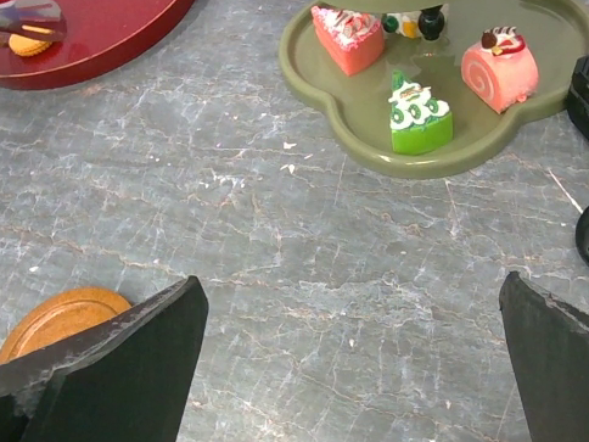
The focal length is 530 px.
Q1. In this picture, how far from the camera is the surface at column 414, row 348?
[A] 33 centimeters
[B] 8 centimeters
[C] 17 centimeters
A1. A

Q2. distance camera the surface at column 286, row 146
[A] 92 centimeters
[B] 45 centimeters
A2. B

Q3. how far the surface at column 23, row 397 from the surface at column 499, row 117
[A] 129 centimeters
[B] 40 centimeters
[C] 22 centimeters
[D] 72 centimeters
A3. B

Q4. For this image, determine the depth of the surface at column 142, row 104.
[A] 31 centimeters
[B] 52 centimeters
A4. B

